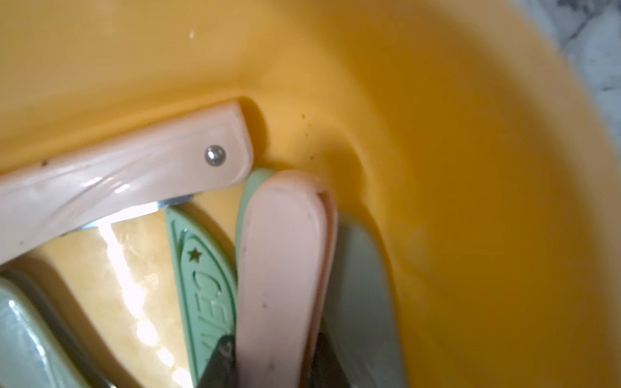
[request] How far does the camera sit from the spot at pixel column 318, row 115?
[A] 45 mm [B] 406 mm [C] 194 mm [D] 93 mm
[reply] D
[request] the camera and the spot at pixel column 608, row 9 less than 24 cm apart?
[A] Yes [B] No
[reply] A
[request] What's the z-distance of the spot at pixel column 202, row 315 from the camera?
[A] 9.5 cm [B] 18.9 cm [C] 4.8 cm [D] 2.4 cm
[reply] A
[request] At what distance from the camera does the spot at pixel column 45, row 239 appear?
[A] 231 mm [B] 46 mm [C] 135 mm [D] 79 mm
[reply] D
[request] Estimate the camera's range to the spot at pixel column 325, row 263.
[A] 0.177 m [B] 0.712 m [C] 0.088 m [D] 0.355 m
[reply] C
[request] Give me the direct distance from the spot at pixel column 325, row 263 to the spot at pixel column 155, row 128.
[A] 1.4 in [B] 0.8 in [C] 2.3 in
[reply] C
